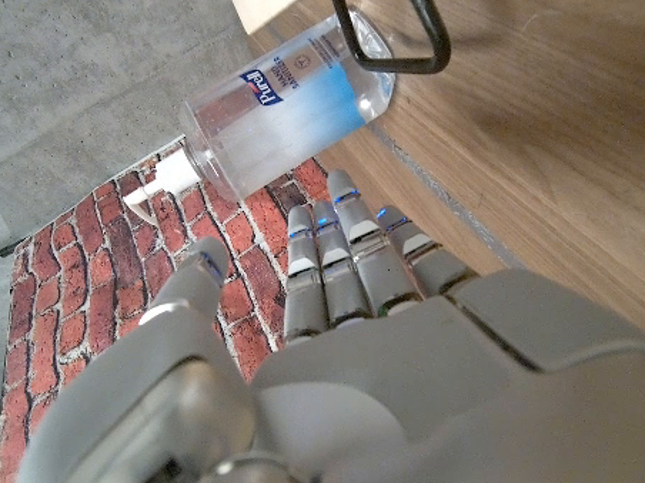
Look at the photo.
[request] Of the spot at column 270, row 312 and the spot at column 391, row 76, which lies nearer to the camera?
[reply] The spot at column 391, row 76
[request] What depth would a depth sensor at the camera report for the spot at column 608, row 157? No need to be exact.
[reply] ~166 mm
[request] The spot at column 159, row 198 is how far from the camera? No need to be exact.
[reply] ~804 mm
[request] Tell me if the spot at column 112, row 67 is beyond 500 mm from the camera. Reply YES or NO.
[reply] YES
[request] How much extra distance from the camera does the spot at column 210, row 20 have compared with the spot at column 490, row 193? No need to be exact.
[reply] ~506 mm
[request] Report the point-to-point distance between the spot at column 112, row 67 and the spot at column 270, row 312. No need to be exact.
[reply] ~652 mm
